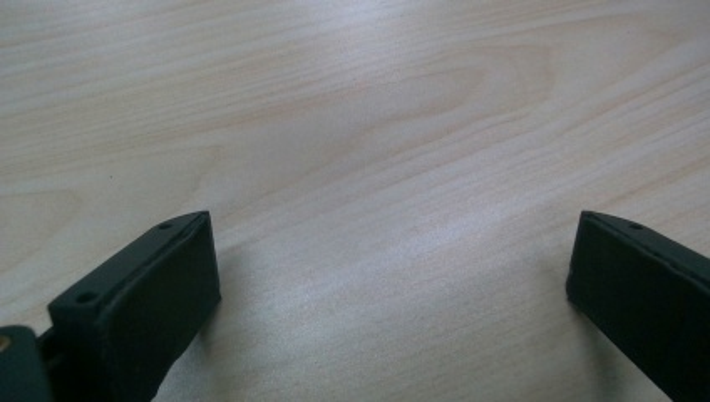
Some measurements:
[request] Checking: how far is the surface at (305, 270) from my camera right now?
[reply] 10.0 centimetres from the camera.
[request] How far does the camera sit from the surface at (233, 324)?
[reply] I'd say 9.4 centimetres.
[request] Say the depth of the surface at (642, 181).
[reply] Depth: 11.2 centimetres.
